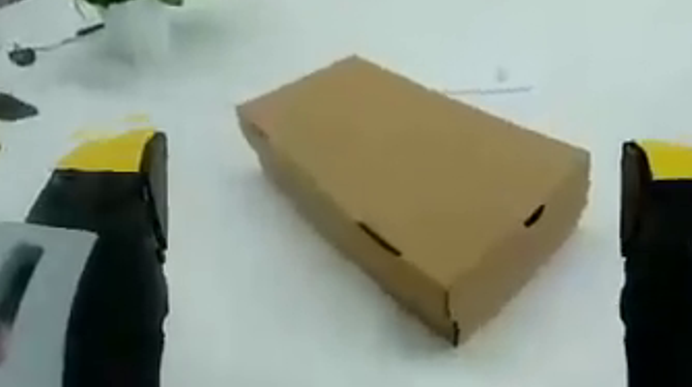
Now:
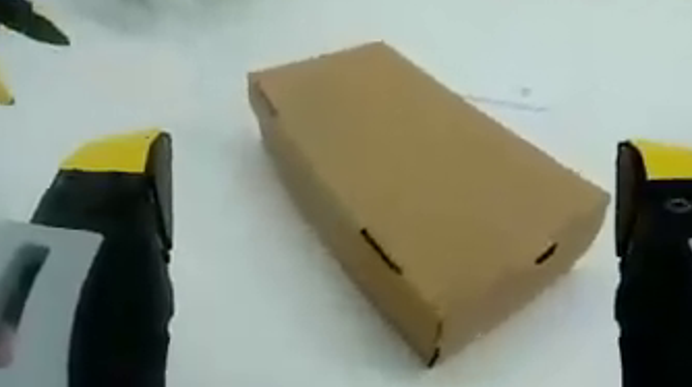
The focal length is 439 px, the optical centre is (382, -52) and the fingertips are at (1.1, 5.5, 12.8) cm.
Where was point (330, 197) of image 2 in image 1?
[331, 203]
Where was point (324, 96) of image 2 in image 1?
[310, 114]
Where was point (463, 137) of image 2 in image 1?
[445, 128]
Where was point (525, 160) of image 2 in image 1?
[507, 138]
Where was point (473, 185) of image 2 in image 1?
[457, 167]
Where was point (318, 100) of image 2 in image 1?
[305, 119]
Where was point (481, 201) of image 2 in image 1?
[467, 180]
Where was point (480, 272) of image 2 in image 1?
[478, 243]
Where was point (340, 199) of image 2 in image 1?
[337, 202]
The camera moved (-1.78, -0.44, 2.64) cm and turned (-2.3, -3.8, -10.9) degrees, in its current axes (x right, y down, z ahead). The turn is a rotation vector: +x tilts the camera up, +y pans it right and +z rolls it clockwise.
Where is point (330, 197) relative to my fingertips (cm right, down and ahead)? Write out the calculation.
Same point in image 1: (331, 203)
Lens distortion: large, but it has little effect on this depth
Without the rotation = (331, 203) rotated by (2.3, 3.8, 10.9) degrees = (317, 167)
Shift in y = 167 − 197 = -30 px
Pixels from centre = 167 − (-52) = 219 px
Depth = (focal length × move down − pixels from centre × move ahead) ÷ shift = (439 × (-0.44) − 219 × 2.64) ÷ (-30) = (-193.16 − 578.16) ÷ (-30) = -771.32 ÷ (-30) = 25.7 cm
Right of the camera ≈ -3.5 cm
Down from the camera ≈ 16.7 cm
From the fingertips = (right, down, depth) − fingertips = (-3.5, 16.7, 25.7) − (1.1, 5.5, 12.8) = (-4.6, 11.2, 12.9) cm
If I closed now, would that point be between the fingertips? no
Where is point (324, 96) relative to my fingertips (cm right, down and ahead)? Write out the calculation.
Same point in image 1: (310, 114)
Lens distortion: too large to triangulate
Depth by eye ≈ 36.6 cm
Right of the camera ≈ -5.1 cm
Down from the camera ≈ 13.0 cm
From the fingertips = (right, down, depth) − fingertips = (-5.1, 13.0, 36.6) − (1.1, 5.5, 12.8) = (-6.2, 7.5, 23.8) cm
If I closed now, would that point be between the fingertips? no
